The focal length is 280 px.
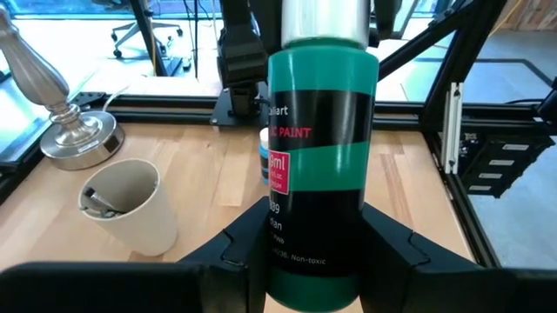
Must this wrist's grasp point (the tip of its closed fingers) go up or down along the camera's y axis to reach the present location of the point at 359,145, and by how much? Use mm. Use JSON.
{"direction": "up", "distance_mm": 23}

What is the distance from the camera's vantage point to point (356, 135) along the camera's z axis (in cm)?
7.7

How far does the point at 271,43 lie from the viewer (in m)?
0.09

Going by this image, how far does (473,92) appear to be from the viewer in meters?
2.09

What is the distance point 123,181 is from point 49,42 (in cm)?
346.7

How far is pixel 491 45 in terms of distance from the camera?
261.9cm

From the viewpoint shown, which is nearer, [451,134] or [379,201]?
[379,201]

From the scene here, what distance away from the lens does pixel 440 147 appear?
0.51 metres

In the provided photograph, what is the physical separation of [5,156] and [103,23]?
338.9 centimetres

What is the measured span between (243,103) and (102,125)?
26.3cm

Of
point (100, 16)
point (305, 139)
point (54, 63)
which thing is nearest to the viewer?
point (305, 139)

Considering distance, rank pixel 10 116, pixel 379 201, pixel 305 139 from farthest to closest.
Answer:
1. pixel 10 116
2. pixel 379 201
3. pixel 305 139

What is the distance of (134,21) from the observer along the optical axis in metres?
2.97

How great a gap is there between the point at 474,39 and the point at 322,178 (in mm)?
474

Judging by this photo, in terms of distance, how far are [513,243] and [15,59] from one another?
5.740 ft

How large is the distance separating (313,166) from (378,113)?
0.55 meters

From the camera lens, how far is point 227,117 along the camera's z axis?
548 millimetres

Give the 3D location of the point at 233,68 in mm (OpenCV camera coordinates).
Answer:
(-76, -147, 453)

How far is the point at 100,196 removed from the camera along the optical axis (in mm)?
323

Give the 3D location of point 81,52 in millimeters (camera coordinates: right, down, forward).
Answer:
(-1883, -1007, 2625)

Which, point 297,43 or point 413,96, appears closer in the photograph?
point 297,43

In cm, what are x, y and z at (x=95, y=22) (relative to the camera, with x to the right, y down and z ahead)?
(-208.9, -154.3, 313.0)

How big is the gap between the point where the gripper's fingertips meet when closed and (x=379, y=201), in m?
0.37

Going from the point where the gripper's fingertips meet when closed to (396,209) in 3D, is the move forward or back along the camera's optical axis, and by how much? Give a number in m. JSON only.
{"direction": "forward", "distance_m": 0.323}

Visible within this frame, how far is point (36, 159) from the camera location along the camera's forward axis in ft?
1.65

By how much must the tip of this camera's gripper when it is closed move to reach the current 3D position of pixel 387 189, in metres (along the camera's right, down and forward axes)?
(0.164, 0.031, 0.348)

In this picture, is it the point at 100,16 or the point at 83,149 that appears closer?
the point at 83,149
